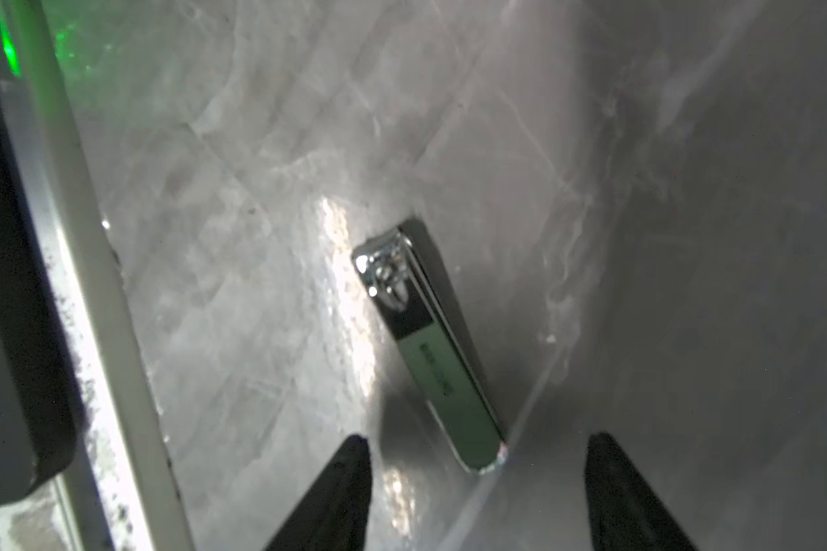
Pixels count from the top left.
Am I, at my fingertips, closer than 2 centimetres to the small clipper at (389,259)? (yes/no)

no

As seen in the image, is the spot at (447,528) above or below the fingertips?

below

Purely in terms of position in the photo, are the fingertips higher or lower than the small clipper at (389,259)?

lower

